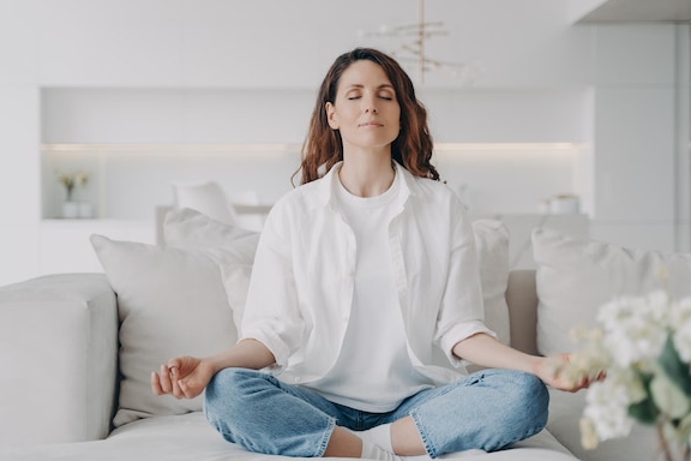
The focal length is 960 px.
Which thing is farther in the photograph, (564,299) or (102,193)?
(102,193)

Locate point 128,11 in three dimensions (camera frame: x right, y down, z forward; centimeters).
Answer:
(-154, -155, 684)

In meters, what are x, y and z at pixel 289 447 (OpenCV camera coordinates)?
(-0.11, 0.41, 1.81)

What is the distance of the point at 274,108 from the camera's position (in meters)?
7.01

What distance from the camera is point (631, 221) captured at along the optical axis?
6995 millimetres

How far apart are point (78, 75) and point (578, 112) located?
11.9ft

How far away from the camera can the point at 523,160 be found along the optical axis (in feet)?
24.0

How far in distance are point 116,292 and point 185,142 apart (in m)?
4.82

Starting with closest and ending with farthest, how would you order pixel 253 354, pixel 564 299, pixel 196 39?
pixel 253 354 < pixel 564 299 < pixel 196 39

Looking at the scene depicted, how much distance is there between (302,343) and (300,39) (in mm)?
5014

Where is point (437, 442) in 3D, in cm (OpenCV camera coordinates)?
(18, 41, 186)

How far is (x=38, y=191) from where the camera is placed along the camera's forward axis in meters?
6.82

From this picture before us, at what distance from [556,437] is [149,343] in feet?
3.14

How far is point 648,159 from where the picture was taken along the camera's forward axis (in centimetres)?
703

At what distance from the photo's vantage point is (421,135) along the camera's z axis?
2.33 meters

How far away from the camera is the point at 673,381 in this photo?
0.75 metres

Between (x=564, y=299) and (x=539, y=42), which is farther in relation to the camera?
(x=539, y=42)

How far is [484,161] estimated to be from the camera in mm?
7284

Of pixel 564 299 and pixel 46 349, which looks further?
pixel 564 299

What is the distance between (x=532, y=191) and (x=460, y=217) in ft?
17.2

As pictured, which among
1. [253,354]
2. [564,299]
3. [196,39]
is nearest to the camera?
[253,354]

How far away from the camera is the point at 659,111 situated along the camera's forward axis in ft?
23.1

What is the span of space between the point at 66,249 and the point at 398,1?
2.96 meters
